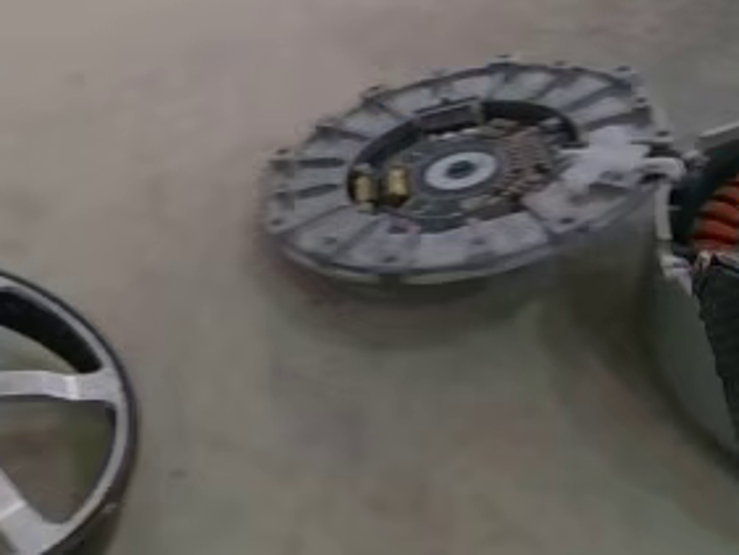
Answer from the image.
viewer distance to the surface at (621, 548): 18.1 cm
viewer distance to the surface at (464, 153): 22.5 cm
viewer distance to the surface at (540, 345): 21.7 cm
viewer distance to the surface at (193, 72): 29.2 cm
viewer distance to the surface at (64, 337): 20.0 cm
